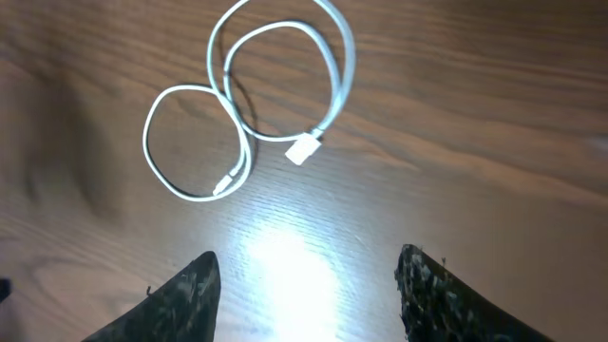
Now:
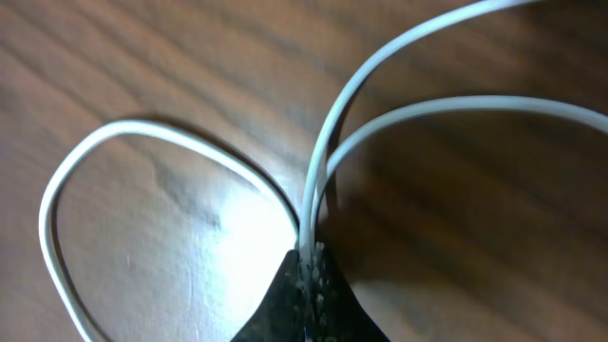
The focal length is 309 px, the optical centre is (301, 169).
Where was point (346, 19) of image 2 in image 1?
[229, 30]
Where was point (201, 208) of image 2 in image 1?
[197, 111]
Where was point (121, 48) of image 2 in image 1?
[159, 59]
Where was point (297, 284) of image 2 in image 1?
on the gripper
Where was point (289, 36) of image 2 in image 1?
[214, 40]
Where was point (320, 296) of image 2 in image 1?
on the gripper
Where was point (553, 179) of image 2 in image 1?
[303, 62]
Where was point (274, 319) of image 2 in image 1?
on the gripper
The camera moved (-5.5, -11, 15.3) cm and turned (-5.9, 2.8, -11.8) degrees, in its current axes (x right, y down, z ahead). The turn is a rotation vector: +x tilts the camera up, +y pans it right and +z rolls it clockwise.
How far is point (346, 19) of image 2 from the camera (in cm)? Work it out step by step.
Same point in image 1: (229, 30)
Lens distortion: small
Corrected for the turn = (229, 30) rotated by (5.9, -2.8, 11.8) degrees = (244, -26)
Shift in x = 244 − 346 = -102 px
Pixels from centre = 244 − 301 = -57 px
Depth = (focal length × move right − pixels from centre × move ahead) ÷ shift = (309 × (-5.5) − (-57) × 15.3) ÷ (-102) = (-1699.5 − (-872.1)) ÷ (-102) = -827.4 ÷ (-102) = 8.1 cm
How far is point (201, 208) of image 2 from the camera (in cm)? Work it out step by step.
Same point in image 1: (197, 111)
Lens distortion: small
Corrected for the turn = (197, 111) rotated by (5.9, -2.8, 11.8) degrees = (195, 53)
Shift in y = 53 − 208 = -155 px
Pixels from centre = 53 − 169 = -116 px
Depth = (focal length × move down − pixels from centre × move ahead) ÷ shift = (309 × (-11) − (-116) × 15.3) ÷ (-155) = (-3399 − (-1774.8)) ÷ (-155) = -1624.2 ÷ (-155) = 10.5 cm
